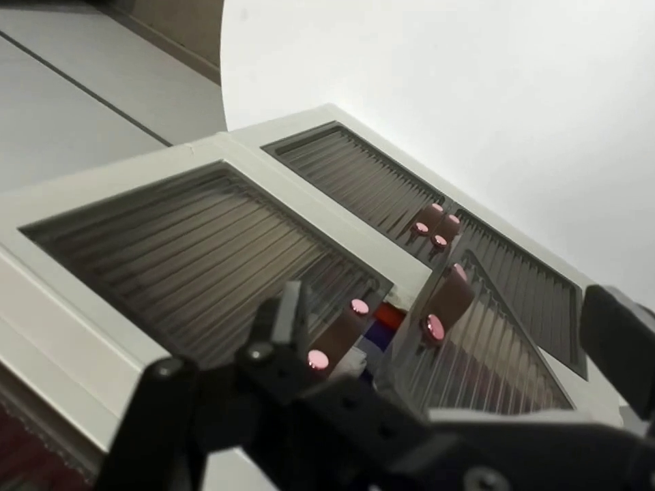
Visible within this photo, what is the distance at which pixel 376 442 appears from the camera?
8.4 centimetres

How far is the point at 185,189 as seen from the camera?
41.6 cm

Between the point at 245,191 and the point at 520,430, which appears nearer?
the point at 520,430

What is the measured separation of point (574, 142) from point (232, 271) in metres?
0.48

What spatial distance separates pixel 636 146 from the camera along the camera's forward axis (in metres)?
0.59

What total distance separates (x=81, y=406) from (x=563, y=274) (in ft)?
1.89

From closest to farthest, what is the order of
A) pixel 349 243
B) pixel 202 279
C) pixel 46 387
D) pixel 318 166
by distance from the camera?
pixel 46 387 < pixel 202 279 < pixel 349 243 < pixel 318 166

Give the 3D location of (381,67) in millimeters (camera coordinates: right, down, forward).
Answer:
(75, -248, 692)

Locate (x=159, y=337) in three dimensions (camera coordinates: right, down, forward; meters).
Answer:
(-0.095, 0.053, 0.290)

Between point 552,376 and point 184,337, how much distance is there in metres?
0.32

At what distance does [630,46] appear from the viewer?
557 millimetres

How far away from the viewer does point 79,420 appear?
0.790 feet

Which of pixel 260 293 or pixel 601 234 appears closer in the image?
pixel 260 293

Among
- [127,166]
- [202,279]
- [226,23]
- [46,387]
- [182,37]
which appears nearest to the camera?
[46,387]

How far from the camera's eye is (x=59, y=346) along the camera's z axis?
0.855 ft

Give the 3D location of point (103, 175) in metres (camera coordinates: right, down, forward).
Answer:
(-0.163, -0.051, 0.374)

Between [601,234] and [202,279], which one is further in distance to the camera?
[601,234]

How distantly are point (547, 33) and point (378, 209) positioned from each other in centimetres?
30.0

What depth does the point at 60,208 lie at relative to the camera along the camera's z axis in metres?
0.33

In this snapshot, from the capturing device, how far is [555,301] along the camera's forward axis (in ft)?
1.88

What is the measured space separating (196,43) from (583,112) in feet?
4.92

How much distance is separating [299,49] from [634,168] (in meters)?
0.48

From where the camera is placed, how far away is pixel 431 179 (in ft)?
2.25
